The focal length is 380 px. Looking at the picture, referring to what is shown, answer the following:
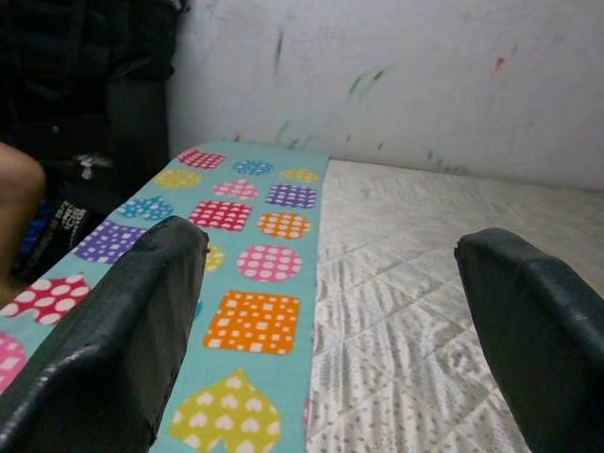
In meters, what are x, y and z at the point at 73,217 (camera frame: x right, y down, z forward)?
(-0.639, -0.012, 1.085)

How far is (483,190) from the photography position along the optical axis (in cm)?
124.2

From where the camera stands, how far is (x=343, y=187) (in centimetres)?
114.2

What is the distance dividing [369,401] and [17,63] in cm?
109.3

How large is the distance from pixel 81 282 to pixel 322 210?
55.1 cm

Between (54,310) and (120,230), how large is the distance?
244 mm

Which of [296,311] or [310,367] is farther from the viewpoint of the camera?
[296,311]

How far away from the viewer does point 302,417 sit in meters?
0.46

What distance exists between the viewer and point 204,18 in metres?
1.24

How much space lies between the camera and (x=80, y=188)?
43.75 inches

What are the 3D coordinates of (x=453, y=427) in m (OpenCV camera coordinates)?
(0.182, 0.247, 0.465)

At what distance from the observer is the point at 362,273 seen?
751 mm

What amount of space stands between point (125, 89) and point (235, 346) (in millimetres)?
839

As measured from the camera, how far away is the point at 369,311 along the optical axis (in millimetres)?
646

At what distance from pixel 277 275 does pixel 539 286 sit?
2.159ft

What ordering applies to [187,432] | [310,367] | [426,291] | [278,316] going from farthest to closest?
1. [426,291]
2. [278,316]
3. [310,367]
4. [187,432]

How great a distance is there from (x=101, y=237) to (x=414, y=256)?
63.8 cm

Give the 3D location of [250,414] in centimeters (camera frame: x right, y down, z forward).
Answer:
(-6.0, 22.6, 45.5)

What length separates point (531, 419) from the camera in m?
0.07

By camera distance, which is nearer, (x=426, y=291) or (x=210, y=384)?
(x=210, y=384)

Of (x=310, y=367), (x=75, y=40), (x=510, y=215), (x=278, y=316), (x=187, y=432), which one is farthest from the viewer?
(x=510, y=215)

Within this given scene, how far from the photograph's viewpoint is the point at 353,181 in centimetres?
119.1

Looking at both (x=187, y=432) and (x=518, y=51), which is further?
(x=518, y=51)
